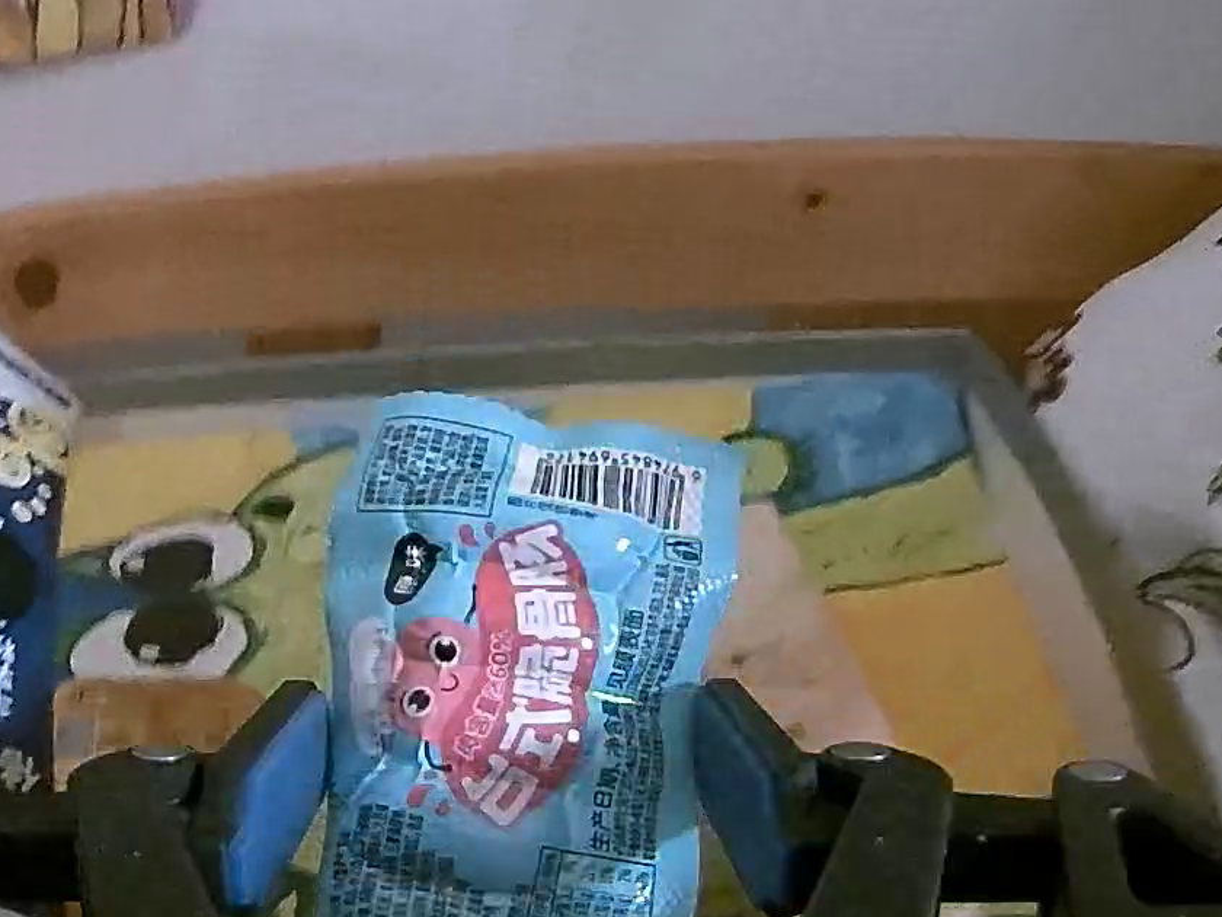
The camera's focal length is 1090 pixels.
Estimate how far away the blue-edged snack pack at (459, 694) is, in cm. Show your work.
Real size ≈ 4.4 cm
Opposite edges: (332, 680), (688, 720)
Apparent size = √((688 - 332)² + (720 - 680)²) = 358 px
Depth = focal length × real size / apparent size = 1090 × 4.4 / 358 = 13.4 cm
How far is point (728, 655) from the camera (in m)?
0.20
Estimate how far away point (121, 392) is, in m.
0.39
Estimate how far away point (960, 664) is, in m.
0.24
